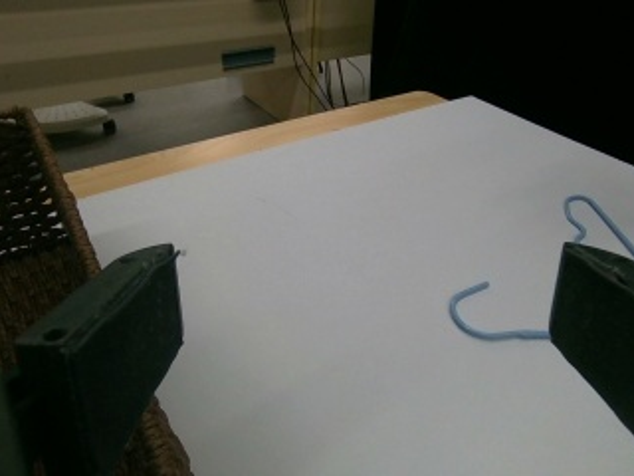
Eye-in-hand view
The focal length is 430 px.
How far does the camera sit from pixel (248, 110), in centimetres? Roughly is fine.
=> 206 cm
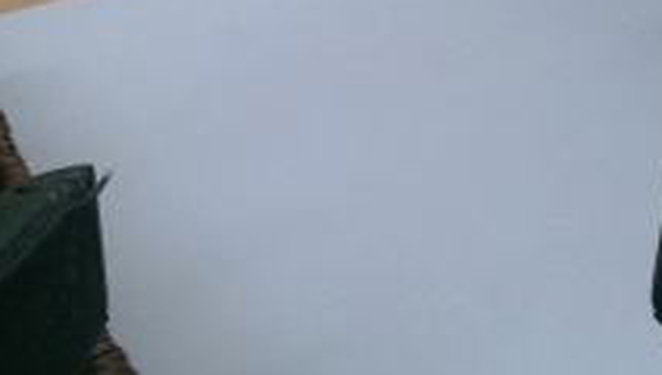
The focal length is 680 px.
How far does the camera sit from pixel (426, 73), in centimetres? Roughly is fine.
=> 41 cm
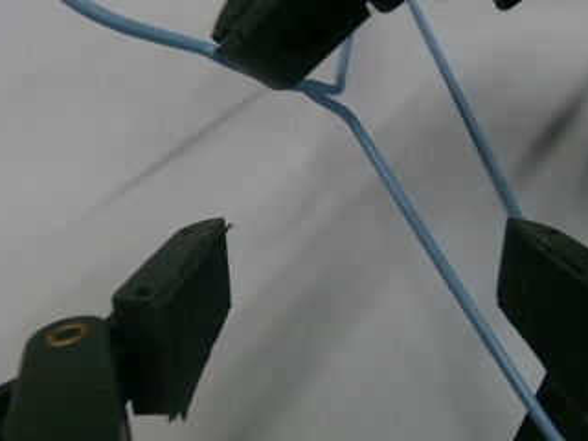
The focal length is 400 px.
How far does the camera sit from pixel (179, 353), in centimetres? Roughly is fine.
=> 7 cm
